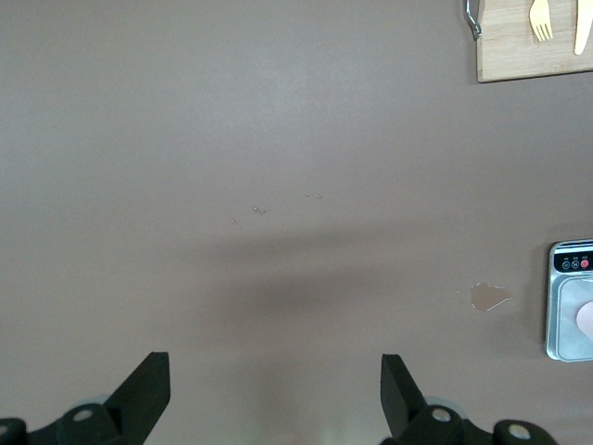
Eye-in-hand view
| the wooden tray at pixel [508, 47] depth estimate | 50.9 cm |
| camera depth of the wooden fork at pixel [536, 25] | 50.1 cm |
